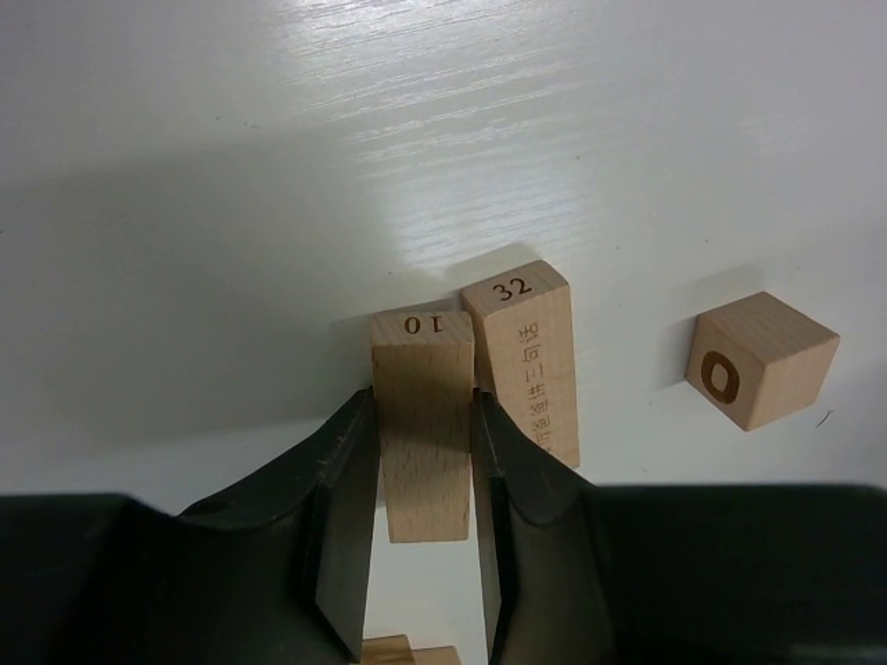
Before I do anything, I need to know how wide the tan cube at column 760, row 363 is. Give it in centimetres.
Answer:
Something like 4.5 cm.
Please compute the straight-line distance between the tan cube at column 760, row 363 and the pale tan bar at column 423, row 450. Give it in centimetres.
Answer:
Straight line: 10.4 cm.
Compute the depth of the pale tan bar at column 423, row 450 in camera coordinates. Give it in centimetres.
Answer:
Looks like 14.3 cm.
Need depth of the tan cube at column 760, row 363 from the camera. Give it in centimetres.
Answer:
16.2 cm, roughly.
